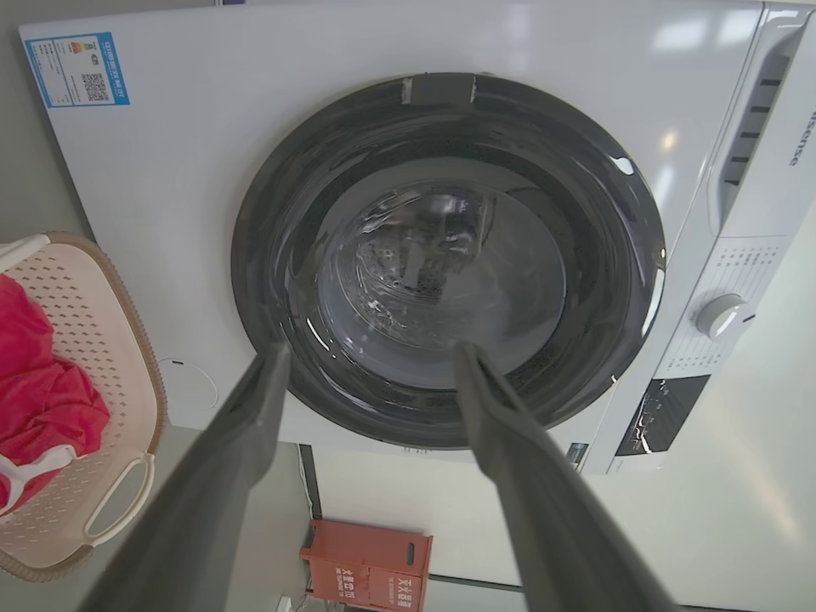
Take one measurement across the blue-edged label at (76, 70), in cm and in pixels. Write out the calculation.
Actual size ≈ 6.8 cm
Edge pixels: (73, 36), (80, 105)
Apparent size = √((80 - 73)² + (105 - 36)²) = 69 px
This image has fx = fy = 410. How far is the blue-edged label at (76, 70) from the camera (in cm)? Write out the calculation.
Distance from the camera = focal length · actual size / apparent size = 410 · 6.8 / 69 = 40.4 cm
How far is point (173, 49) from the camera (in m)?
0.40
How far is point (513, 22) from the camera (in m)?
0.34
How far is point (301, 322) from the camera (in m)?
0.54
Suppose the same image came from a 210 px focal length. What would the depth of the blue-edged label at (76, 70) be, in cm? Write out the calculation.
Distance from the camera = focal length · actual size / apparent size = 210 · 6.8 / 69 = 20.7 cm
